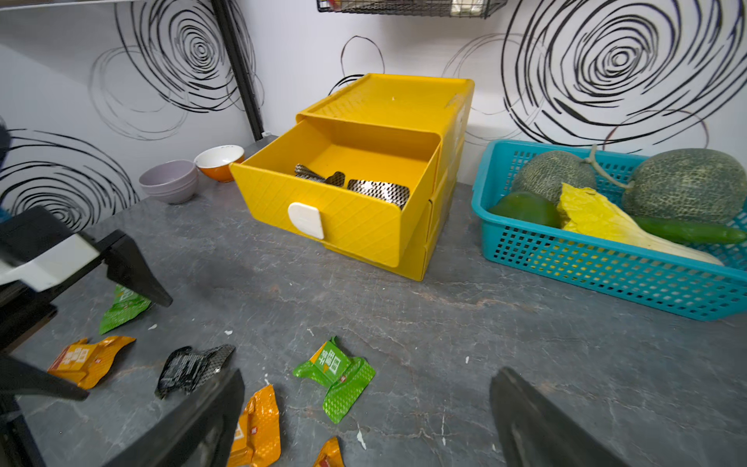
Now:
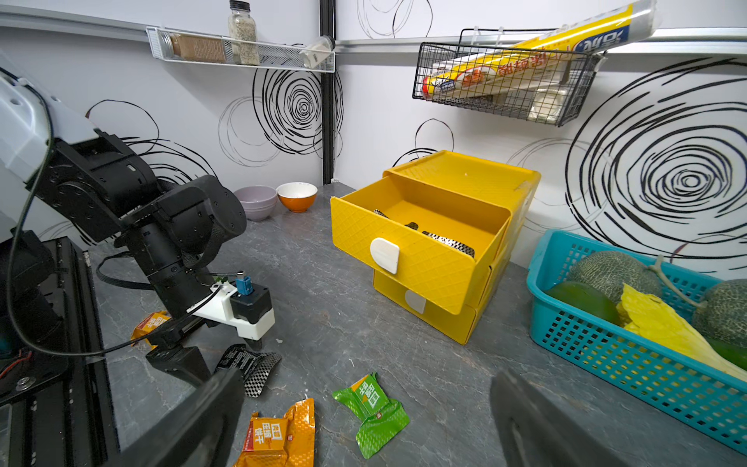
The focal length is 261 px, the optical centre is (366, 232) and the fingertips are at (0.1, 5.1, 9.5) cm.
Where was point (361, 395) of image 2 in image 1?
[321, 365]
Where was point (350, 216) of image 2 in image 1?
[258, 183]
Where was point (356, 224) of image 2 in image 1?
[267, 191]
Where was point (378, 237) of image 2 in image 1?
[293, 202]
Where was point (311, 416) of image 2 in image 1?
[273, 401]
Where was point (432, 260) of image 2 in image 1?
[356, 216]
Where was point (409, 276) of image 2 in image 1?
[339, 237]
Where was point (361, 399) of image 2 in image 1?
[322, 369]
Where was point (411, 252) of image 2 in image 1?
[333, 211]
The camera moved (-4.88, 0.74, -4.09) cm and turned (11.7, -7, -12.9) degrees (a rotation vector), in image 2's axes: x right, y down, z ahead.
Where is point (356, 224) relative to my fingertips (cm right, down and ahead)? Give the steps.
Same point in image 1: (267, 191)
Lens distortion: small
With the camera's turn undone = (267, 191) rotated by (-11.7, 7, 12.9) degrees = (308, 228)
Shift in x = 308 - 356 = -48 px
Pixels from centre = 308 - 366 = -58 px
Depth = (focal length × move right - pixels from centre × move ahead) / shift = (261 × (-4.88) - (-58) × (-4.09)) / (-48) = (-1273.68 - 237.22) / (-48) = -1510.9 / (-48) = 31.5 cm
Right of the camera = (x - centre x) × depth / focal length = (356 - 366) × 31.5 / 261 = -1.2 cm
Down from the camera = (y - centre y) × depth / focal length = (224 - 232) × 31.5 / 261 = -1.0 cm
From the fingertips = (right, down, depth) - fingertips = (-1.2, -1.0, 31.5) - (0.1, 5.1, 9.5) = (-1.3, -6.1, 22.0) cm
Is that point where the fingertips would close? no
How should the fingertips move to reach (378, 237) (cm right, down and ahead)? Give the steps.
Same point in image 1: (293, 202)
Lens distortion: small
With the camera's turn undone = (293, 202) rotated by (-11.7, 7, 12.9) degrees = (329, 244)
Shift in x = 329 - 378 = -49 px
Pixels from centre = 329 - 366 = -37 px
Depth = (focal length × move right - pixels from centre × move ahead) / shift = (261 × (-4.88) - (-37) × (-4.09)) / (-49) = (-1273.68 - 151.33) / (-49) = -1425.01 / (-49) = 29.1 cm
Right of the camera = (x - centre x) × depth / focal length = (378 - 366) × 29.1 / 261 = 1.3 cm
Down from the camera = (y - centre y) × depth / focal length = (237 - 232) × 29.1 / 261 = 0.6 cm
From the fingertips = (right, down, depth) - fingertips = (1.3, 0.6, 29.1) - (0.1, 5.1, 9.5) = (1.2, -4.5, 19.6) cm
Is that point where the fingertips would close? no
